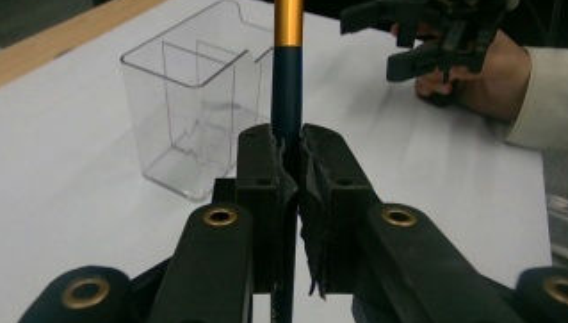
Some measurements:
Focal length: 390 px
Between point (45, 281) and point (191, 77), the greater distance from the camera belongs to point (191, 77).
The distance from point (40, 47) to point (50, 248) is 33.3 cm.
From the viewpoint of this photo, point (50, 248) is 24.8 cm away.
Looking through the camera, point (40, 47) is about 46.8 cm away.
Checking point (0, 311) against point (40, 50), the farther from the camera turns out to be point (40, 50).
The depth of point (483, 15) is 34.6 cm.
